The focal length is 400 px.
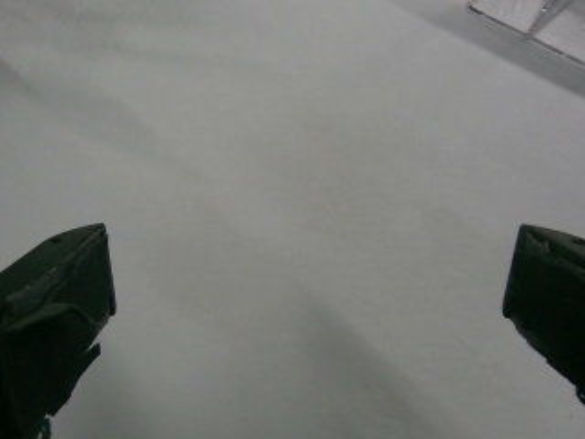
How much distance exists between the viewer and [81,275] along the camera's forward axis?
0.241 feet

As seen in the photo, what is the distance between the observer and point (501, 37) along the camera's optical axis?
0.791 ft

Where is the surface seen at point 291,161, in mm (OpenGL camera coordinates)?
(-1, 28, -197)

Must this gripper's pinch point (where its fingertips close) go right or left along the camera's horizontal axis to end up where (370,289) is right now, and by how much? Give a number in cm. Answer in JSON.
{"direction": "right", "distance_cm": 3.0}

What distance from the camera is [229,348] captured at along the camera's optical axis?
15.4 cm

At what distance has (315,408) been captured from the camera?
0.477 ft

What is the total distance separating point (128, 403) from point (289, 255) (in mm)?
85

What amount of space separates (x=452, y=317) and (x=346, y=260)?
0.047 m

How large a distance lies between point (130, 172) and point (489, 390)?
7.11 inches

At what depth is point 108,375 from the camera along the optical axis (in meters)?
0.149

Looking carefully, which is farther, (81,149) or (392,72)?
(392,72)

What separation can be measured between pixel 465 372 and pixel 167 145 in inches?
6.60

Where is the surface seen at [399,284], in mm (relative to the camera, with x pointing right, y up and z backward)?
(44, -27, -168)

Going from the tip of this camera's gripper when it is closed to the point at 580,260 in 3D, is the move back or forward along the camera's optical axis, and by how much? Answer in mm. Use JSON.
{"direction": "back", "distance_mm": 40}

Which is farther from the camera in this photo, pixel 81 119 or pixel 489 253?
pixel 81 119

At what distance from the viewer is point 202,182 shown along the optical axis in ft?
0.625

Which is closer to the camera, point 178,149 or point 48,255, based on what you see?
point 48,255

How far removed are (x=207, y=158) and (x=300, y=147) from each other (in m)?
0.047

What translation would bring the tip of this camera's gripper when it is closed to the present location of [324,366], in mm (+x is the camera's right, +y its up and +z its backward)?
(10, -50, -39)

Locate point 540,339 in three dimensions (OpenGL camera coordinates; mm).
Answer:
(49, -24, -81)

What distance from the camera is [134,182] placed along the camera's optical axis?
19.0 centimetres

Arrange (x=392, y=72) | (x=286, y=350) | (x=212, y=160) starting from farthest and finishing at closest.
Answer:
(x=392, y=72) > (x=212, y=160) > (x=286, y=350)

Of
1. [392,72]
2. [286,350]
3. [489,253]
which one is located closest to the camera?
[286,350]

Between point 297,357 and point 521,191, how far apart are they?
13.0 cm

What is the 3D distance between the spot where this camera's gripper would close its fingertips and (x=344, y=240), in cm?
6.8

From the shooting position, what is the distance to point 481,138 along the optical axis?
0.206 m

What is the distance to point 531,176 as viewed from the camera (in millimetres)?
195
